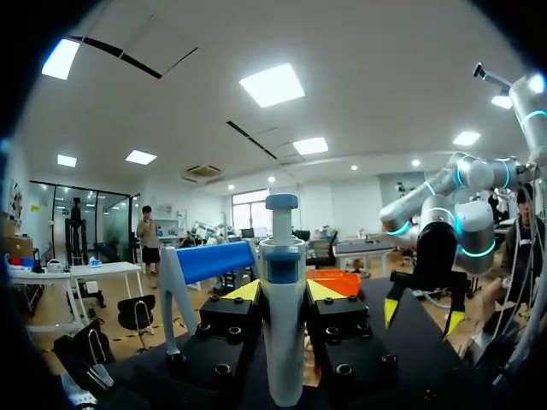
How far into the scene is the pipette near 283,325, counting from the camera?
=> 0.08 m.
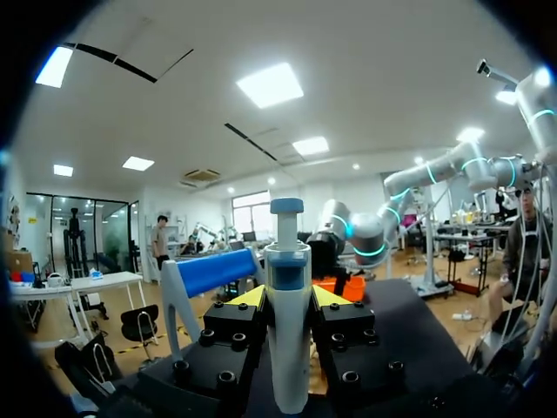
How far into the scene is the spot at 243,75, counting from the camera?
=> 1.46 m.
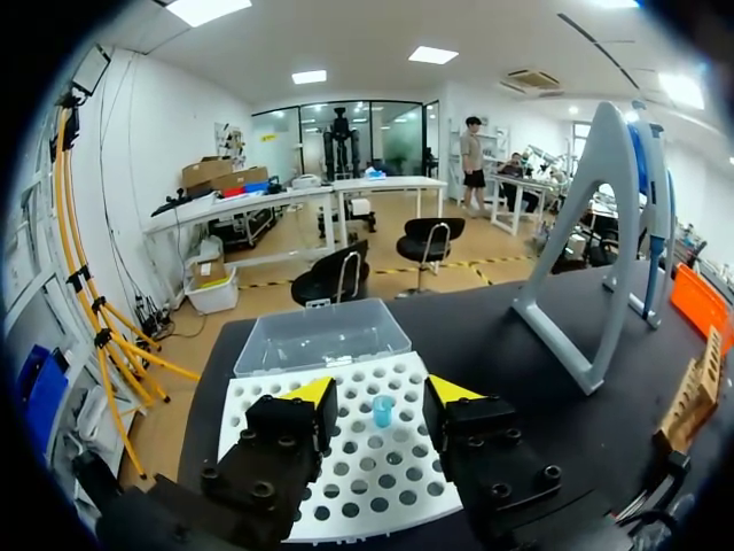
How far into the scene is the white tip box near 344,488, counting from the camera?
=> 0.08 m.
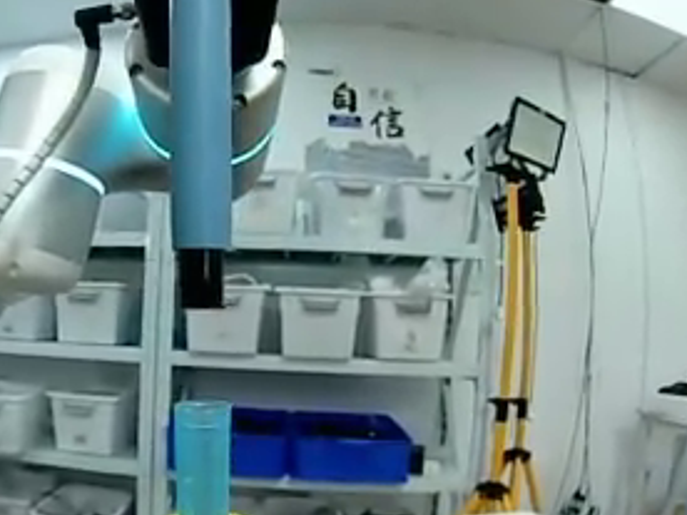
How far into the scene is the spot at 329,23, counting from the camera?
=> 2.59 m.
